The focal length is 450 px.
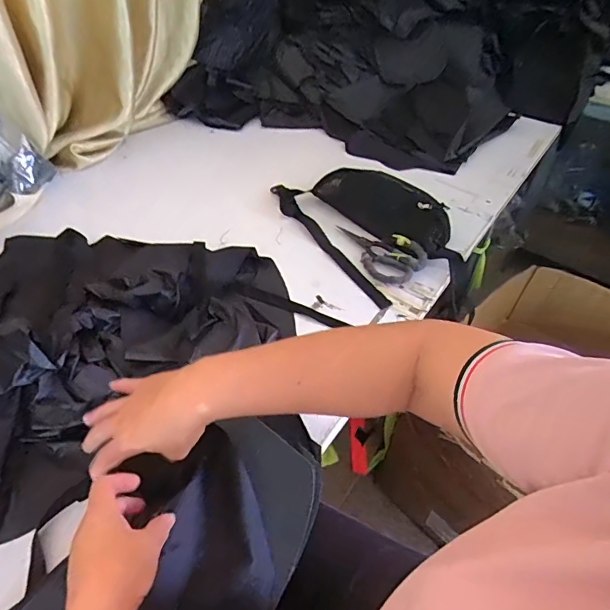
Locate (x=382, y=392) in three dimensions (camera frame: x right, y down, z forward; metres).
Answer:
(0.065, 0.073, 0.379)

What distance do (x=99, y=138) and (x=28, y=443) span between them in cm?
69.2

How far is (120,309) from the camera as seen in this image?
0.640m

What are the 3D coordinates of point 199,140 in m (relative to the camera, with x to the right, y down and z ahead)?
(-0.252, -0.394, 1.082)

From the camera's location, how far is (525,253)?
69.37 inches

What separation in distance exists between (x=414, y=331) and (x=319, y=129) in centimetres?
85.5

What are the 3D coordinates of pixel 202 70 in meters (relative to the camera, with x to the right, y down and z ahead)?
(-0.260, -0.593, 1.143)

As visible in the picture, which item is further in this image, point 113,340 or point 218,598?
point 113,340

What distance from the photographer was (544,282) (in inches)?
44.14

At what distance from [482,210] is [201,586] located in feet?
2.651

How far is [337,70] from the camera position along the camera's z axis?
1.145m

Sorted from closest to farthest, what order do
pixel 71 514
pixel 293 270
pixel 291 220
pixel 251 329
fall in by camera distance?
1. pixel 71 514
2. pixel 251 329
3. pixel 293 270
4. pixel 291 220

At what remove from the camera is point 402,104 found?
113.2 cm

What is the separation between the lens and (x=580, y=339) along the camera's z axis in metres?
1.135

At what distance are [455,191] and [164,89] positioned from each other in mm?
730

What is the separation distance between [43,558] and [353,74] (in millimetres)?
1151

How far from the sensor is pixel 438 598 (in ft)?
0.919

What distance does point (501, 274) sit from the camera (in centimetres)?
178.3

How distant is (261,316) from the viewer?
2.294ft

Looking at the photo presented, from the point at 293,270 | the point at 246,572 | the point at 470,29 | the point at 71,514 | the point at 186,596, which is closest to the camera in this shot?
the point at 186,596

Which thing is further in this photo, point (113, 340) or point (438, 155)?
point (438, 155)

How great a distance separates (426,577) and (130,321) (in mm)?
486

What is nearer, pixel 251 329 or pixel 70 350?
pixel 70 350
